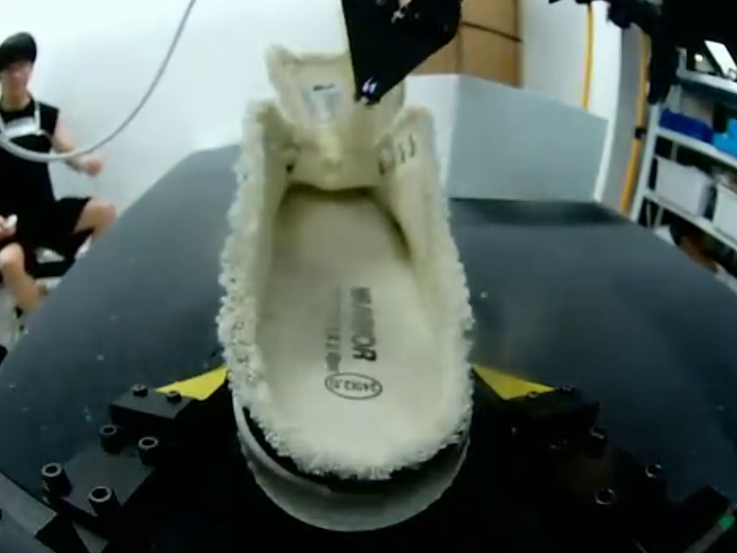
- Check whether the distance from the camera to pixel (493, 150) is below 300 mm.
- No.
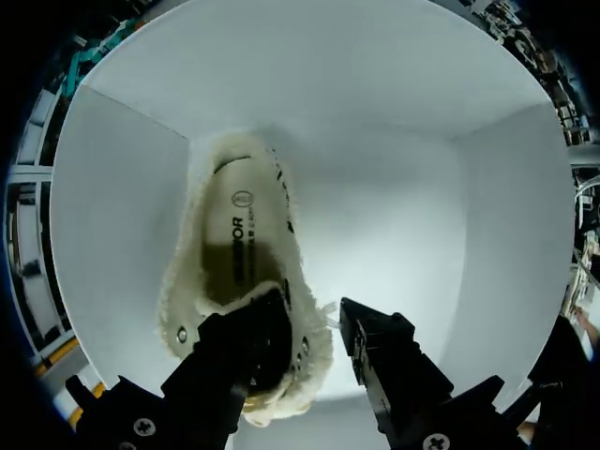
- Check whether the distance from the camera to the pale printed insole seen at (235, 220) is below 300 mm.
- Yes.
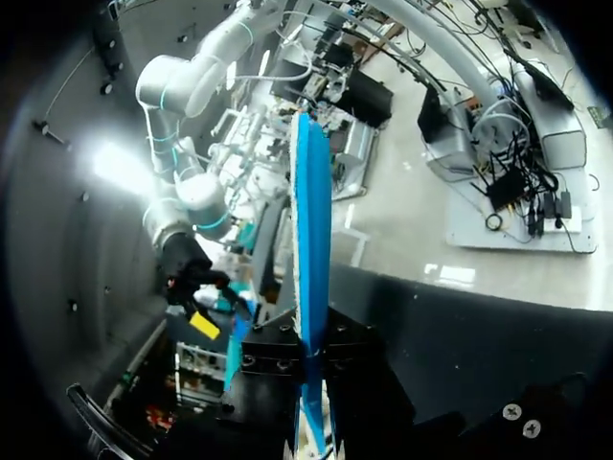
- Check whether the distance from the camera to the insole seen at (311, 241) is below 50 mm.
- No.
